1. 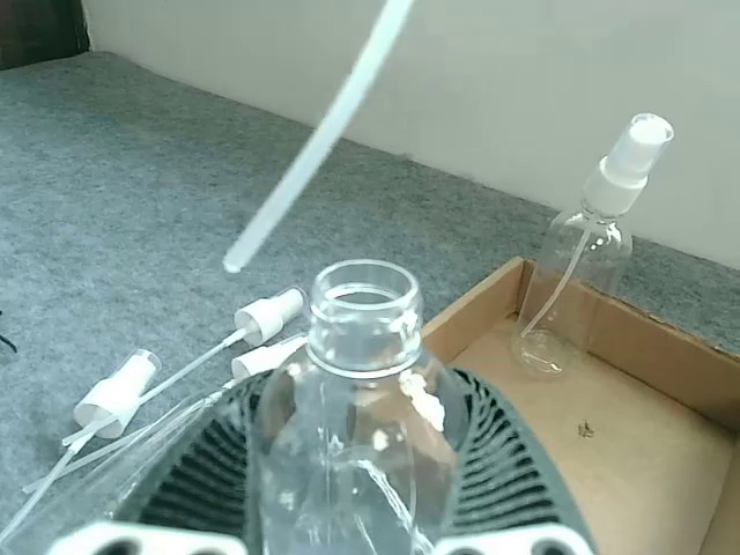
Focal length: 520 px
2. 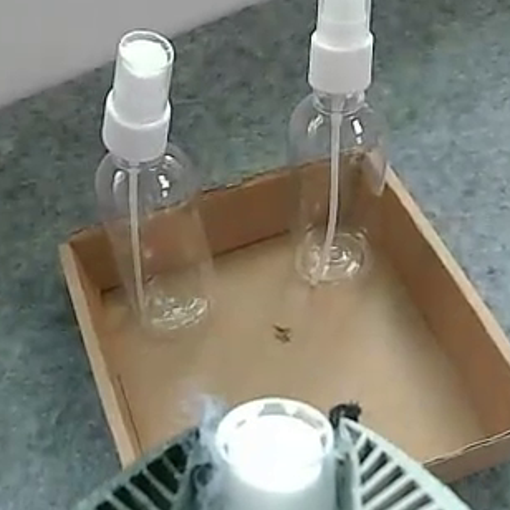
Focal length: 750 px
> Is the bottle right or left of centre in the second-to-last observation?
Right
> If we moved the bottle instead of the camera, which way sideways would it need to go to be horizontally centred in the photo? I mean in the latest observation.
Right
